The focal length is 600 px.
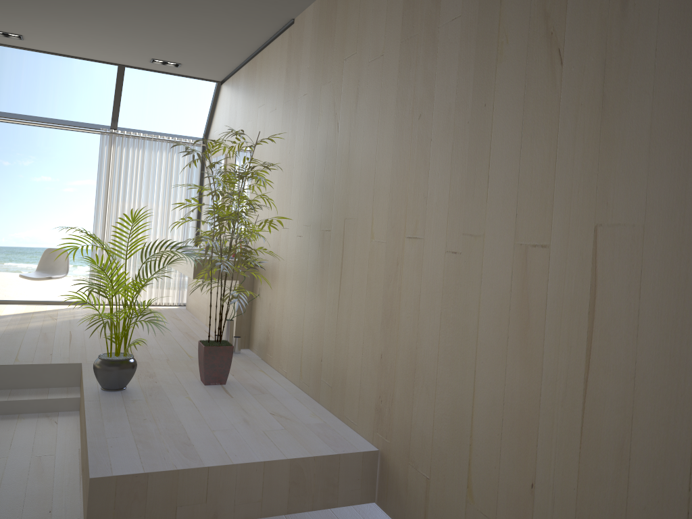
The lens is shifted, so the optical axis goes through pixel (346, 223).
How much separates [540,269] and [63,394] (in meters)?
3.48

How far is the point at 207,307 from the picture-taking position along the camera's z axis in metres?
6.30

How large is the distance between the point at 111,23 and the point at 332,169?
2.77 meters

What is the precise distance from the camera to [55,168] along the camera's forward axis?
16181 millimetres

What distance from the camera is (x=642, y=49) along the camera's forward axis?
1777 millimetres

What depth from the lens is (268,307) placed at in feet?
15.9

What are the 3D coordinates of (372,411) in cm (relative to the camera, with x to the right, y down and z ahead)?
(14, 98, 313)

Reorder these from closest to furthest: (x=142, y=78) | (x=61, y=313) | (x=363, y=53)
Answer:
(x=363, y=53), (x=61, y=313), (x=142, y=78)

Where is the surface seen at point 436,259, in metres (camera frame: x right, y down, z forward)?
(0.41, 0.16, 2.69)

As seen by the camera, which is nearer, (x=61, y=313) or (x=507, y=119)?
(x=507, y=119)

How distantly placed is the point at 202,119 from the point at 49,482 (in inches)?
598

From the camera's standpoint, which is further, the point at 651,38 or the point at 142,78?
the point at 142,78

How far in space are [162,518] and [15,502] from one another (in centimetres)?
75

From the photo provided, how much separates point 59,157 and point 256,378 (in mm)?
14225

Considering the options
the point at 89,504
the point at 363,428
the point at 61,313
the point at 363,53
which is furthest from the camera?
the point at 61,313

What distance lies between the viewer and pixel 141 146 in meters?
7.26

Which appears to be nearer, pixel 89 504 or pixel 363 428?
pixel 89 504

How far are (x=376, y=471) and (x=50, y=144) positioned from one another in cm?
1578

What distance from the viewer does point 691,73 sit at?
5.34 feet

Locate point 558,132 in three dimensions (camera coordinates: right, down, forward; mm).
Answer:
(733, -315, 2062)

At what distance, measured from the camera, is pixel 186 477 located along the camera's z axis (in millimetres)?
2628

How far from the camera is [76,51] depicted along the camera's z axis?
6180 mm

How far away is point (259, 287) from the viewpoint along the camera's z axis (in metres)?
5.05
